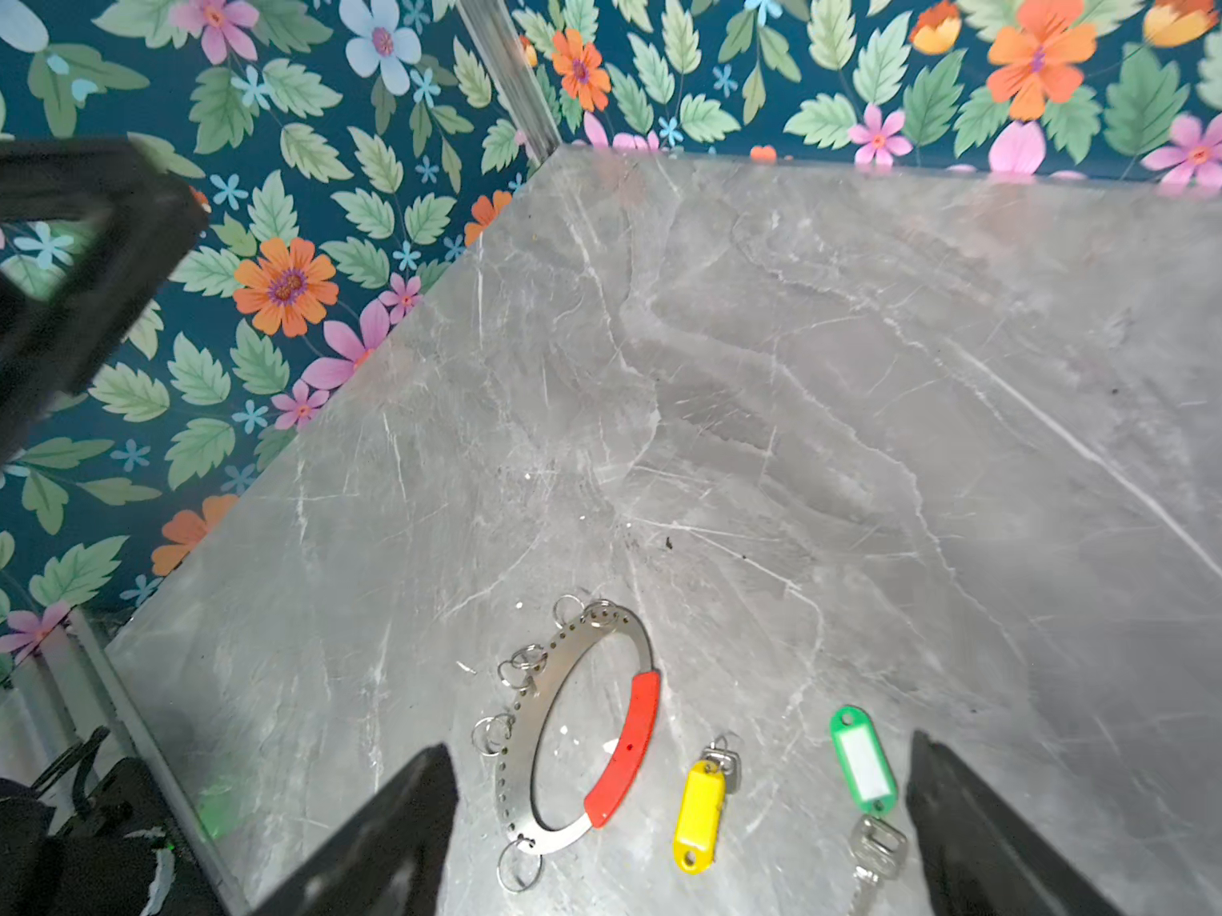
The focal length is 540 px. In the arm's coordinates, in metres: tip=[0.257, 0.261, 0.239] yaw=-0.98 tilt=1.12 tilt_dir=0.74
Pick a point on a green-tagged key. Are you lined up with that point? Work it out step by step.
Green-tagged key: pixel (864, 773)
Where the gripper would land if lowered vertically: (810, 843)
Error right in the image ≈ 0.031 m
Error up in the image ≈ 0.027 m
Image right, in the arm's axes = (cos(yaw), sin(yaw)) = (cos(-0.98), sin(-0.98)) = (0.557, -0.830)
Image up, in the arm's axes = (-sin(yaw), cos(yaw)) = (0.830, 0.557)
Move = error right * image right + error up * image up = 0.031 * (0.557, -0.830) + 0.027 * (0.830, 0.557) = (0.040, -0.011) m
Goal = tip + move = (0.257, 0.261) + (0.040, -0.011) = (0.297, 0.250) m
Length of the move = sqrt(0.040^2 + (-0.011)^2) = 0.041 m
Lined up (within 0.02 m)? 0.041 >= 0.02, so no
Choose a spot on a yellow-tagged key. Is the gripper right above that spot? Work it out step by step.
Yellow-tagged key: pixel (698, 810)
Where the gripper would land if lowered vertically: (810, 843)
Error right in the image ≈ -0.055 m
Error up in the image ≈ 0.014 m
Image right, in the arm's axes = (cos(yaw), sin(yaw)) = (cos(-0.98), sin(-0.98)) = (0.557, -0.830)
Image up, in the arm's axes = (-sin(yaw), cos(yaw)) = (0.830, 0.557)
Move = error right * image right + error up * image up = -0.055 * (0.557, -0.830) + 0.014 * (0.830, 0.557) = (-0.019, 0.053) m
Goal = tip + move = (0.257, 0.261) + (-0.019, 0.053) = (0.238, 0.314) m
Length of the move = sqrt((-0.019)^2 + 0.053^2) = 0.056 m
Lined up (within 0.02 m)? 0.056 >= 0.02, so no
